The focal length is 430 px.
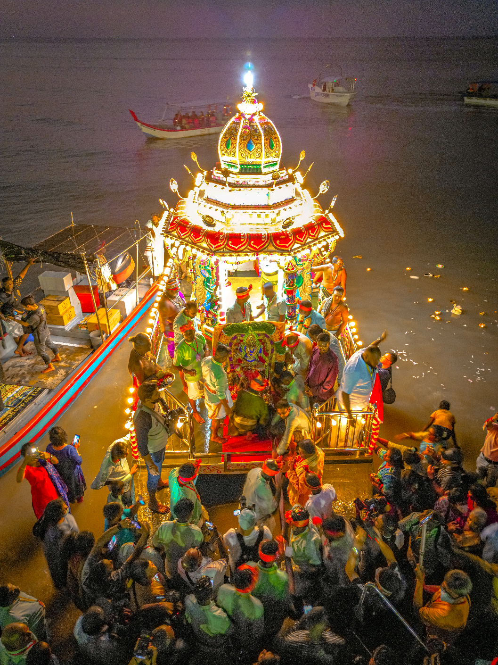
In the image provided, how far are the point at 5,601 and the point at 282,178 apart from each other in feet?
25.9

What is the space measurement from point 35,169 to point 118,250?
22997mm

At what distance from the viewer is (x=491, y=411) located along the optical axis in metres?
7.59

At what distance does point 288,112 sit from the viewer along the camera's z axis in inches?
2080

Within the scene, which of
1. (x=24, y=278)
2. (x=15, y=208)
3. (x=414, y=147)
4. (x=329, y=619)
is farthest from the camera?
(x=414, y=147)

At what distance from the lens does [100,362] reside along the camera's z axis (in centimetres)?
897

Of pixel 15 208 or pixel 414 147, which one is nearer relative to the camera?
pixel 15 208

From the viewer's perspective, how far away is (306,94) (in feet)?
217

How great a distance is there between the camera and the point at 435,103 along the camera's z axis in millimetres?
54625

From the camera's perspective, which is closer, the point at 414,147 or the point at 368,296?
the point at 368,296

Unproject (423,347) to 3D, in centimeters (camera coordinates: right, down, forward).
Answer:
(389, 34, 950)

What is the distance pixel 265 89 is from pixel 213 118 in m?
40.7

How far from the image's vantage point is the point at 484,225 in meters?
18.0

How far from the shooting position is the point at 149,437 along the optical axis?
212 inches

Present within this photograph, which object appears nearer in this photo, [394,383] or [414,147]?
[394,383]

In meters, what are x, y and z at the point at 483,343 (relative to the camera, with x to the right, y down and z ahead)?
(5.30, 0.25, 9.62)

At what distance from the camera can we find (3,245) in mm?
8773

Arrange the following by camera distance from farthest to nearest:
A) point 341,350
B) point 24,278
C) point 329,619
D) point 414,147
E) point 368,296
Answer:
point 414,147 > point 24,278 > point 368,296 > point 341,350 > point 329,619

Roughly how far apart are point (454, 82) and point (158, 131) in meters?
58.7

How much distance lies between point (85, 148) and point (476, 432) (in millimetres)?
41906

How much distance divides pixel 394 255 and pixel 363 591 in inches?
497

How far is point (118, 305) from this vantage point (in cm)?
1062

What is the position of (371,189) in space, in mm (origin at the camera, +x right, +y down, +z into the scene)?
(7096, -8225, 24594)
